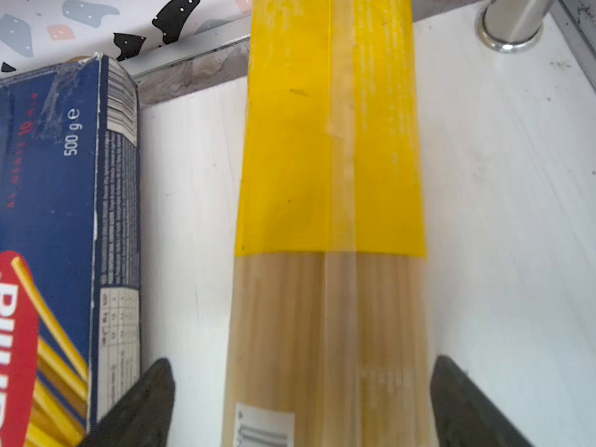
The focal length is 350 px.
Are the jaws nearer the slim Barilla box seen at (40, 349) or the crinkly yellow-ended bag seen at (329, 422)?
the crinkly yellow-ended bag
